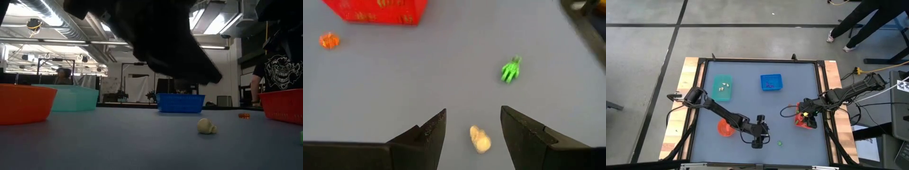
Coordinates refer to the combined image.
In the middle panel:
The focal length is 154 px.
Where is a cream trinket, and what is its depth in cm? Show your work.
Position in the image: (480, 139)
Edge pixels: (473, 126), (486, 151)
Size in pixels = √((486 − 473)² + (151 − 126)²) = 28 px
Physical size ≈ 2.5 cm
Distance = focal length × physical size ÷ size in pixels = 154 × 2.5 ÷ 28 = 13.8 cm
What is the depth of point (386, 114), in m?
0.165
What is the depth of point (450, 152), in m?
0.143
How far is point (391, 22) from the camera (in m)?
0.232
